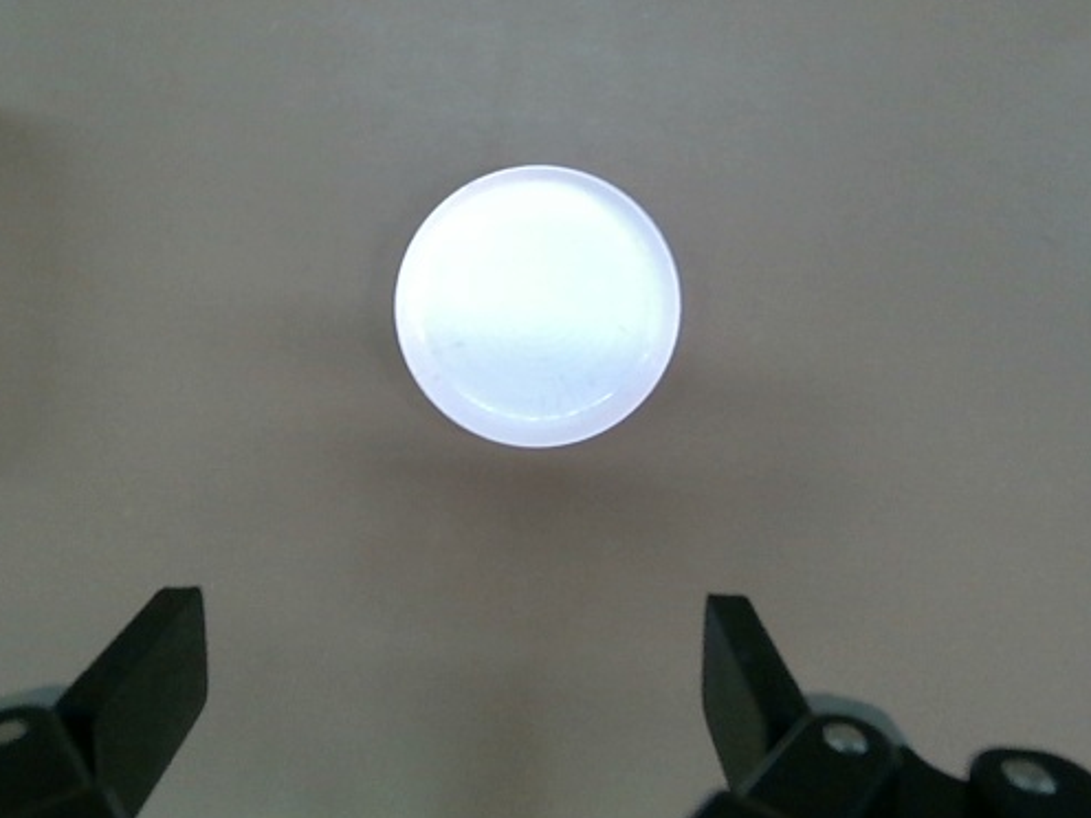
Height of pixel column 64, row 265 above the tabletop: 0.0 centimetres
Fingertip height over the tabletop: 41.3 centimetres
